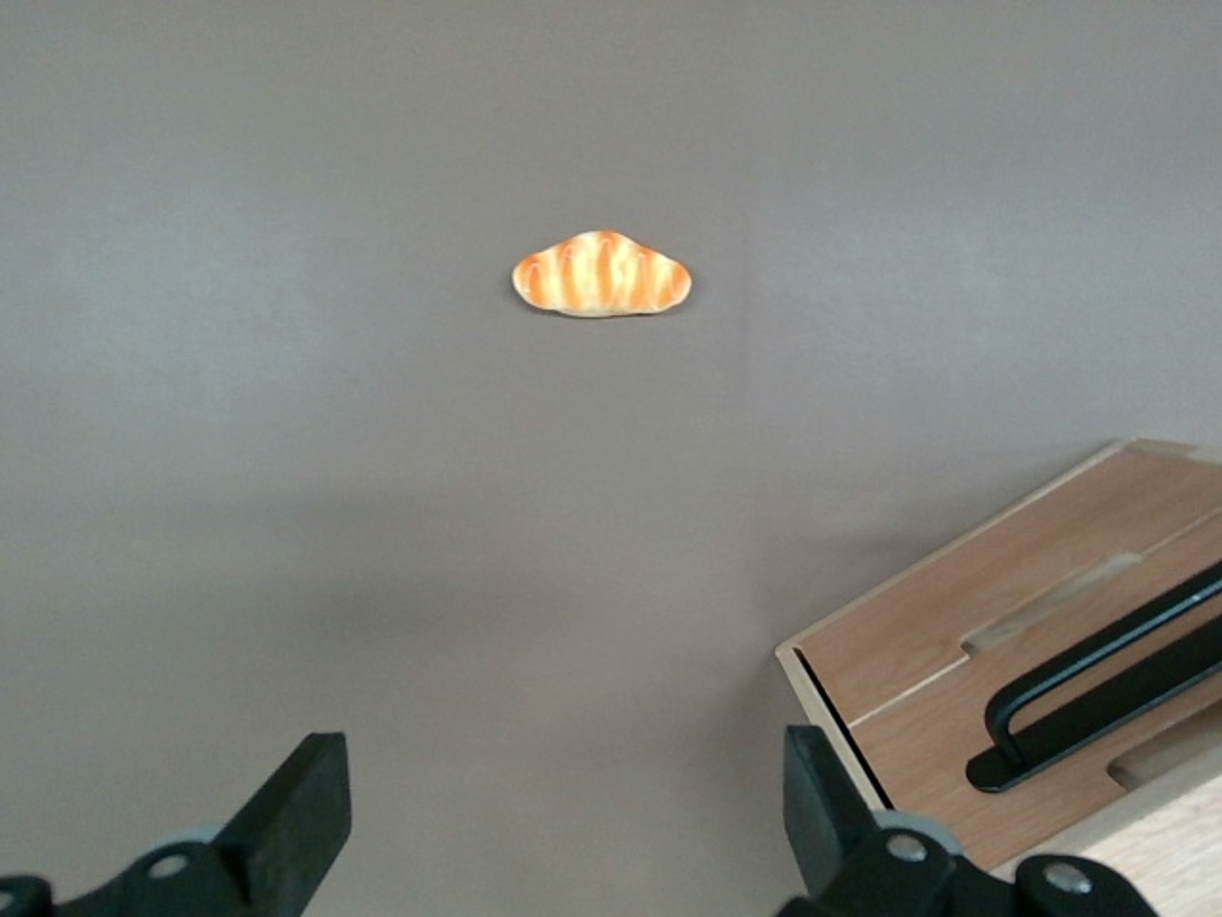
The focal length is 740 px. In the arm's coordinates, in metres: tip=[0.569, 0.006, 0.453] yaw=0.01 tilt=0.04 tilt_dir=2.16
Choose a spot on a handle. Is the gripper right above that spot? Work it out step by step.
Handle: at (1186, 660)
Spot straight below the gripper: (609, 459)
Error right in the picture: about 0.277 m
Error up in the picture: about -0.066 m
Picture right, in the arm's axes = (cos(yaw), sin(yaw)) = (cos(0.01), sin(0.01)) = (1.000, 0.010)
Picture up, in the arm's axes = (-sin(yaw), cos(yaw)) = (-0.010, 1.000)
Move = error right * picture right + error up * picture up = 0.277 * (1.000, 0.010) + (-0.066) * (-0.010, 1.000) = (0.278, -0.063) m
New position = tip + move = (0.569, 0.006) + (0.278, -0.063) = (0.847, -0.057) m
Length of the move = sqrt(0.278^2 + (-0.063)^2) = 0.285 m
Lined up (within 0.02 m)? 0.285 >= 0.02, so no
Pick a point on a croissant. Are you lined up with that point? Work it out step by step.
Croissant: at (596, 276)
Spot straight below the gripper: (609, 459)
Error right in the picture: about -0.008 m
Error up in the picture: about 0.142 m
Picture right, in the arm's axes = (cos(yaw), sin(yaw)) = (cos(0.01), sin(0.01)) = (1.000, 0.010)
Picture up, in the arm's axes = (-sin(yaw), cos(yaw)) = (-0.010, 1.000)
Move = error right * picture right + error up * picture up = -0.008 * (1.000, 0.010) + 0.142 * (-0.010, 1.000) = (-0.009, 0.142) m
New position = tip + move = (0.569, 0.006) + (-0.009, 0.142) = (0.560, 0.148) m
Length of the move = sqrt((-0.009)^2 + 0.142^2) = 0.142 m
Lined up (within 0.02 m)? 0.142 >= 0.02, so no
